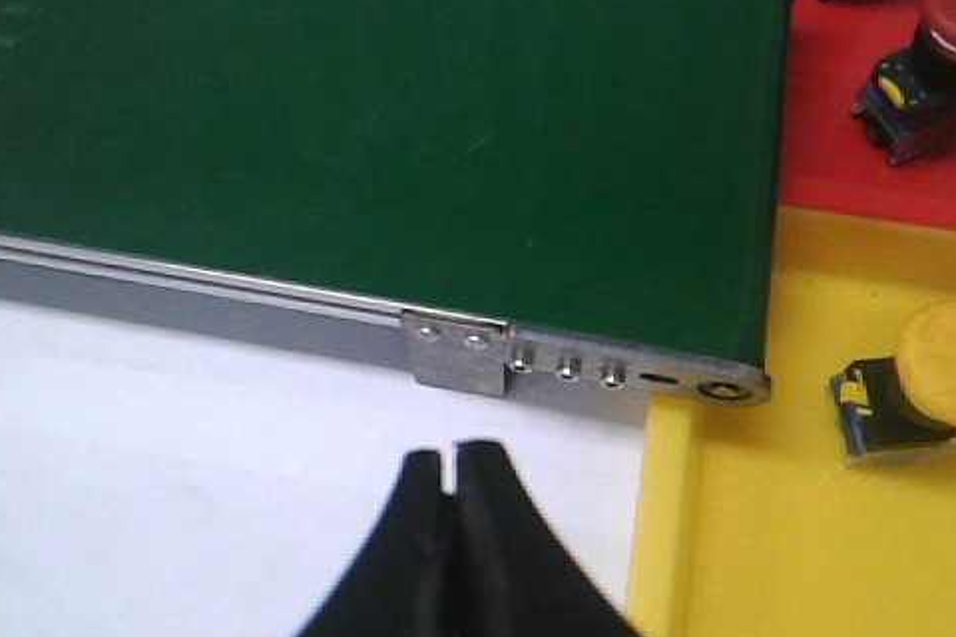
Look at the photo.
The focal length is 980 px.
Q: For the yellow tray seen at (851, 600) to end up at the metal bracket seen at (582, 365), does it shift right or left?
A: left
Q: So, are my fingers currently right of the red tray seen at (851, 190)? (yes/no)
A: no
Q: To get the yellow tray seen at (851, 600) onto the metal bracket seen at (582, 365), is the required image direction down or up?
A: up
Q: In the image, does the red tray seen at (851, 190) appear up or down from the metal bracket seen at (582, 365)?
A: up
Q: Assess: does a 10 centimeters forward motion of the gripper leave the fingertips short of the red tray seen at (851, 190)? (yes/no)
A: yes
